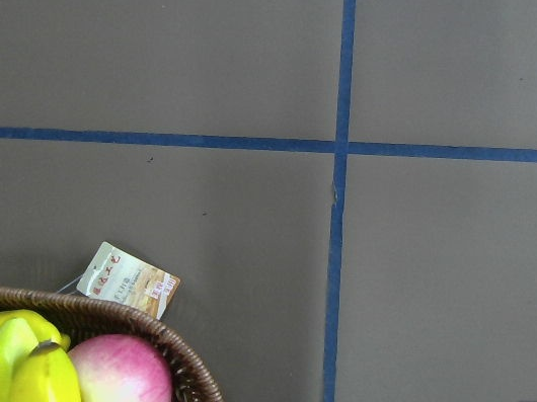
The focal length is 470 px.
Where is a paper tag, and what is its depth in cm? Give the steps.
Position in the image: (116, 275)
Endpoints: (89, 265), (167, 303)
Apparent size = sqrt((167 - 89)**2 + (303 - 265)**2) = 87 px
True size ~ 7.1 cm
Distance = focal length * true size / apparent size = 470 * 7.1 / 87 = 38.4 cm
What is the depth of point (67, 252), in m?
0.394
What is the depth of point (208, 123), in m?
0.392
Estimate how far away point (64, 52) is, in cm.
40.8
